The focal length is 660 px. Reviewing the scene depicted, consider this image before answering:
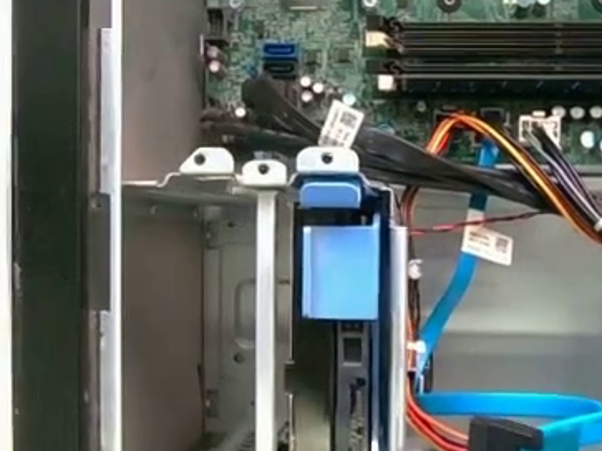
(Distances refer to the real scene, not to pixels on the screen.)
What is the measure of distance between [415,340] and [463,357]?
0.261 feet

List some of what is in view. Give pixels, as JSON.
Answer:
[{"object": "blue flat cable", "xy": [518, 405]}]

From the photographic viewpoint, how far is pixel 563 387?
0.323m

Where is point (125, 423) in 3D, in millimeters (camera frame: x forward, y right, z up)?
(232, -60, -69)

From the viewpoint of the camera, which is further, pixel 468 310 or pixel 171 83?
pixel 468 310

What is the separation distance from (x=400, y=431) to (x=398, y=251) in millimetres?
54

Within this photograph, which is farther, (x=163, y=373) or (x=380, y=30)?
(x=380, y=30)

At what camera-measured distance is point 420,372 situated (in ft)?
0.844

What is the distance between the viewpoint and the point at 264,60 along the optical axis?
32.5 cm

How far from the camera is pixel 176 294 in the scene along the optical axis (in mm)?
303

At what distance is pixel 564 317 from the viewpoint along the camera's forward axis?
0.325 metres

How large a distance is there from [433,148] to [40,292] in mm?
167

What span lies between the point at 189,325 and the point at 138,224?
0.080 m

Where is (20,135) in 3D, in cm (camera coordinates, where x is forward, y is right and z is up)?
(17.9, -7.2, 2.3)

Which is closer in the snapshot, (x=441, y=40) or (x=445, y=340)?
(x=441, y=40)

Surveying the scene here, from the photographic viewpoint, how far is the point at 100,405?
0.182m

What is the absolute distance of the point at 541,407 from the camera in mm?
208

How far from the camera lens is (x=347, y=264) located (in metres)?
0.184
